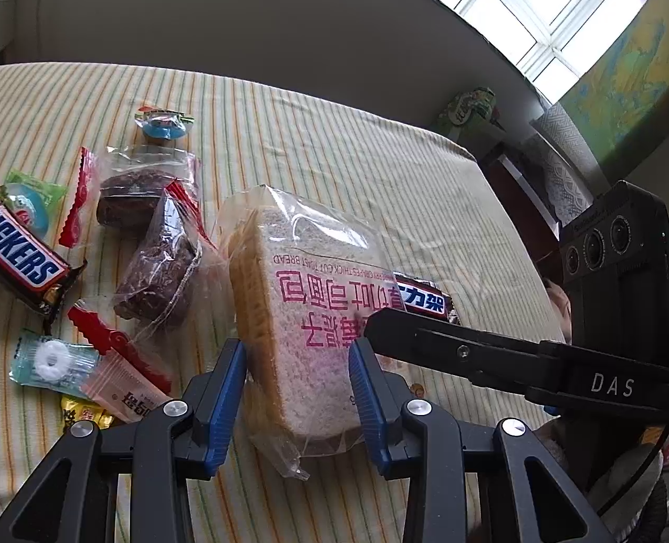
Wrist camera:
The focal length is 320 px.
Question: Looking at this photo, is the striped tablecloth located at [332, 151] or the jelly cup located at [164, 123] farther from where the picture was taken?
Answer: striped tablecloth

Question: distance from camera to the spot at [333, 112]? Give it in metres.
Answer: 0.306

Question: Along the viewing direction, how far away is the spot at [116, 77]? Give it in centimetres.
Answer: 18.6

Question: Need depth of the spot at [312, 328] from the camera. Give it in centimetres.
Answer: 12.1

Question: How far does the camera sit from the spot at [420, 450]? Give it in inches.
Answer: 2.7

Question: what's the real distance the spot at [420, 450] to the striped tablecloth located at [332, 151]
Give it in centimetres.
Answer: 24.8

